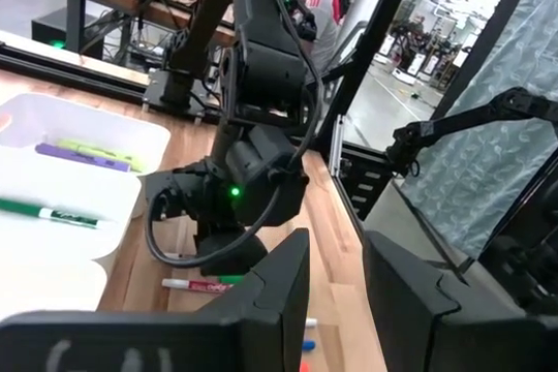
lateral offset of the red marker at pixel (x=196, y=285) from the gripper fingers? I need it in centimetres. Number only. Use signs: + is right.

-14.9

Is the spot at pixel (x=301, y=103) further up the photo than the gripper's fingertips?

yes

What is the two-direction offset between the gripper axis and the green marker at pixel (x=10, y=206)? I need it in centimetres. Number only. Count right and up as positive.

[-35.5, -9.2]

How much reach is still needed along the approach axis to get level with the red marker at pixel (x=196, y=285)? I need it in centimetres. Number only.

23.8

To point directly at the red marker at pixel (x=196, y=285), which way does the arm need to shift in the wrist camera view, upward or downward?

down

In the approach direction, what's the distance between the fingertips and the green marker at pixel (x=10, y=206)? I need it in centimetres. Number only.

25.0

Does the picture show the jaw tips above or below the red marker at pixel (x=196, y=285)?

above

